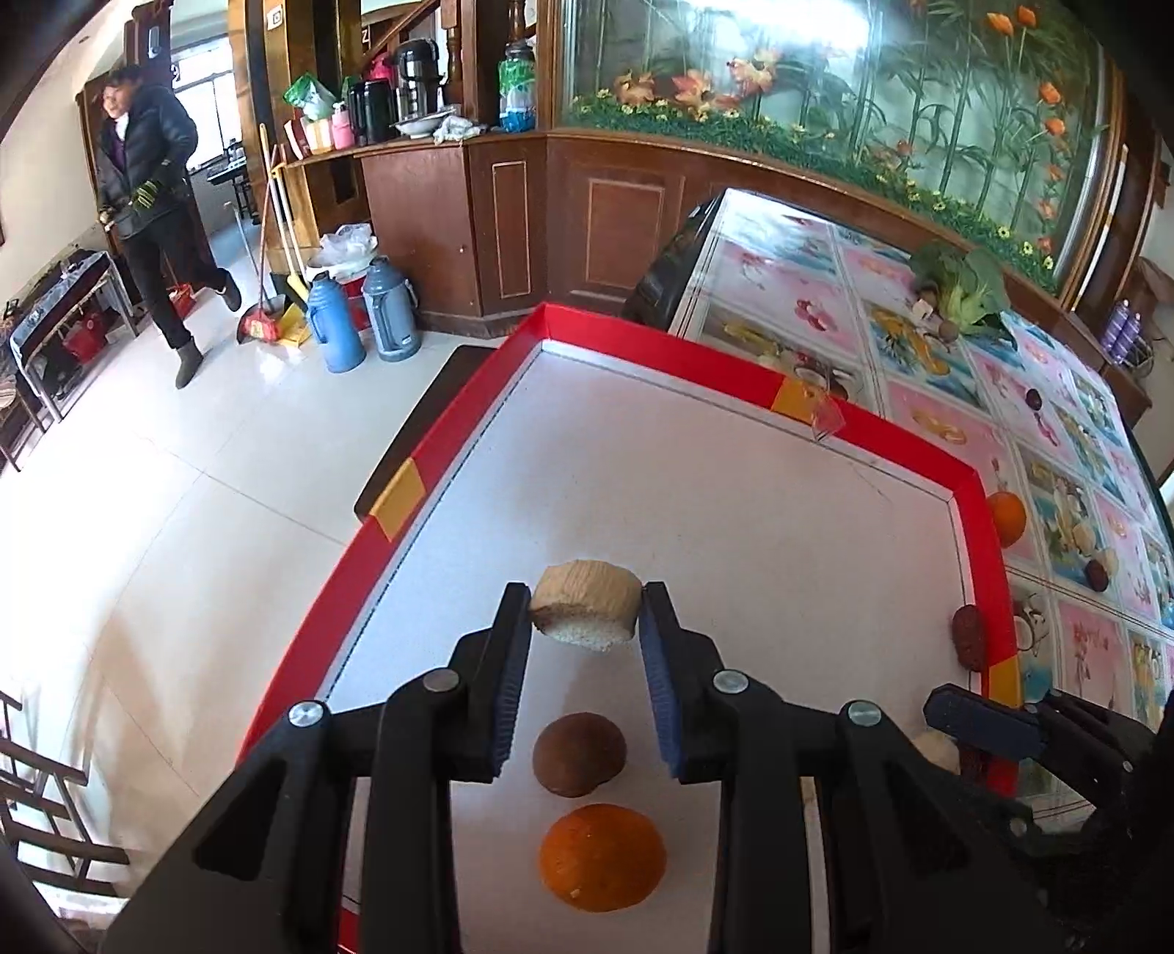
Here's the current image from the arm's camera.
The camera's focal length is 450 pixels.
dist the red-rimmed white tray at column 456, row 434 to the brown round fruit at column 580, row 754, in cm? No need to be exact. Approx. 12 centimeters
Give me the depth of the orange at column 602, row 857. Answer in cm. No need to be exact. Approx. 8 centimeters
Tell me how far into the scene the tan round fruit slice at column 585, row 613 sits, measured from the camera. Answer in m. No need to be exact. Approx. 0.10 meters
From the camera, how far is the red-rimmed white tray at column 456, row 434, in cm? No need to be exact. Approx. 17 centimeters
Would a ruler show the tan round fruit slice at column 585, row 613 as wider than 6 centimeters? No
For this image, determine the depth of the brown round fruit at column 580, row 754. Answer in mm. Approx. 101 millimeters
